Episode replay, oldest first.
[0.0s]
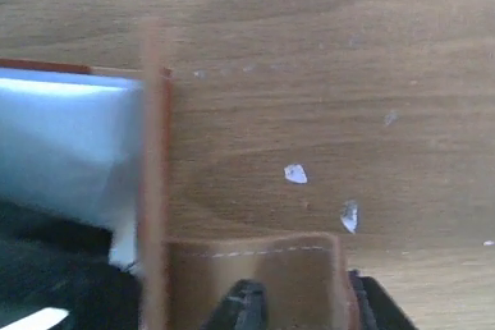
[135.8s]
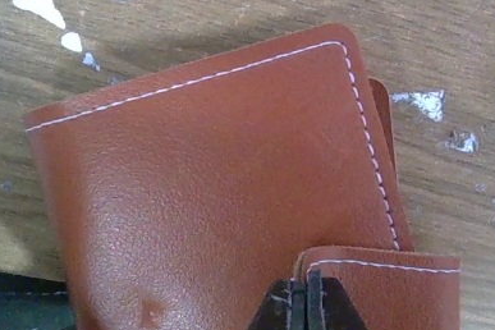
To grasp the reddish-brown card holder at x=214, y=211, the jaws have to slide left.
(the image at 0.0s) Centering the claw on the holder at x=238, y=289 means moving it 12 millimeters left and 10 millimeters up.
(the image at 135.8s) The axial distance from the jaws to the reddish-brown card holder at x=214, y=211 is 13 millimeters.
